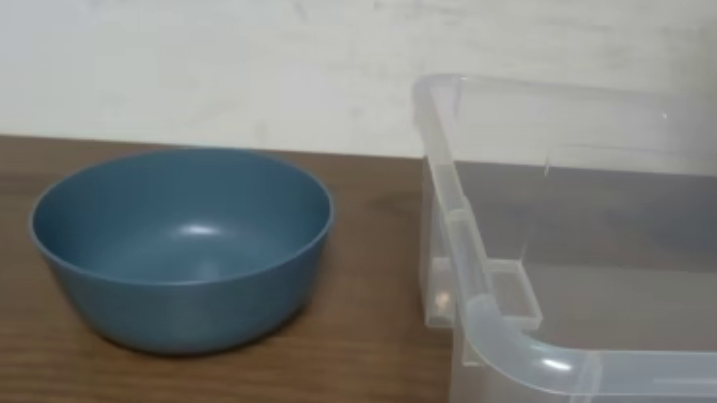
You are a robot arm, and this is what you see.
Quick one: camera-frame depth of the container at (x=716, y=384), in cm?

16.4

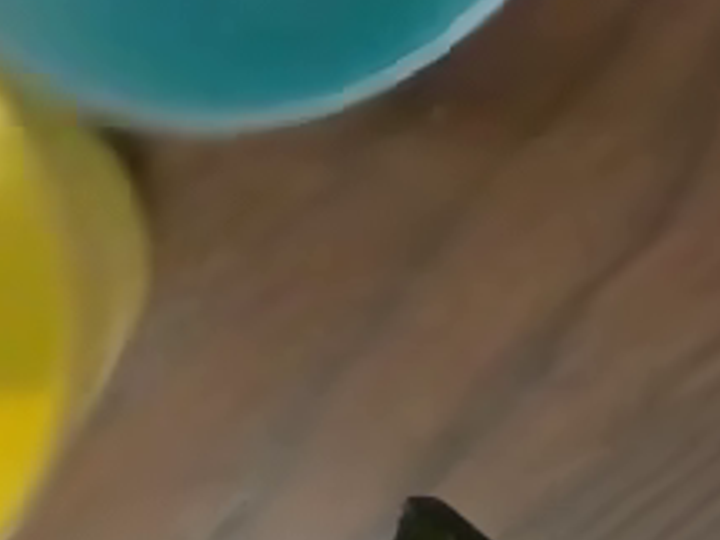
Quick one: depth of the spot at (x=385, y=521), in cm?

19.3

